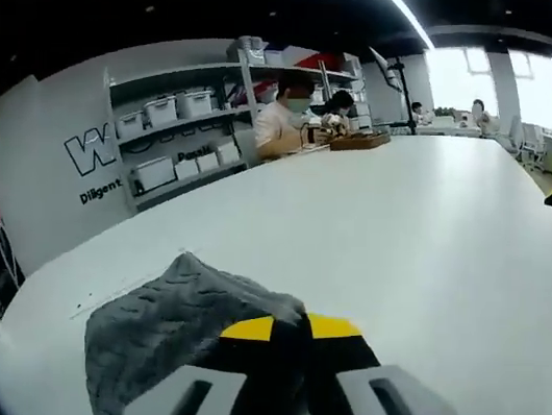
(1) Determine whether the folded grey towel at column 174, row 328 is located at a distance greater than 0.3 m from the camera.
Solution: no
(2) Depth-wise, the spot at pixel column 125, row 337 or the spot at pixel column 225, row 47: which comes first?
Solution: the spot at pixel column 125, row 337
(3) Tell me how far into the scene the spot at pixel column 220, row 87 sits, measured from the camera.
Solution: 2.632 m
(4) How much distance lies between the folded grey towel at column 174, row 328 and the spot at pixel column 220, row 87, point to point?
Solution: 3.115 m
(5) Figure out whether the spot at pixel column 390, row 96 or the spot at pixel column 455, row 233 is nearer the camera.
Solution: the spot at pixel column 455, row 233
